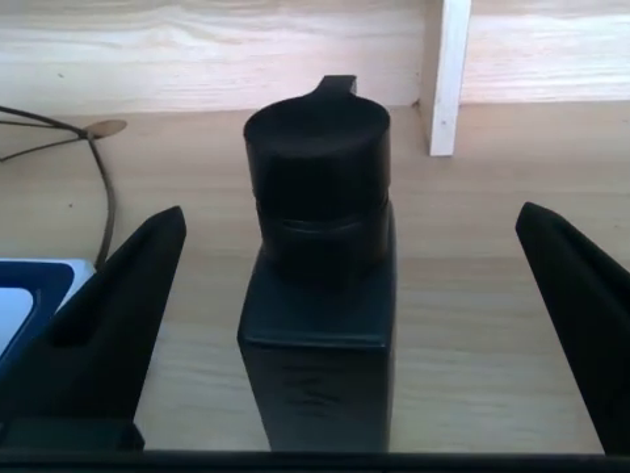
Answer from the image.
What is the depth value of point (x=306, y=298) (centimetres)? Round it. 9 centimetres
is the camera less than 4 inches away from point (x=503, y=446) no
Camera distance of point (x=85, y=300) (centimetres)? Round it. 8 centimetres
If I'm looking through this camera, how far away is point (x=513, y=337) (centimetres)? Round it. 19 centimetres
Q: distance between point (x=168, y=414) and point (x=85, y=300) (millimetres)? 124 millimetres
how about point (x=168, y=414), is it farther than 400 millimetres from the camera no
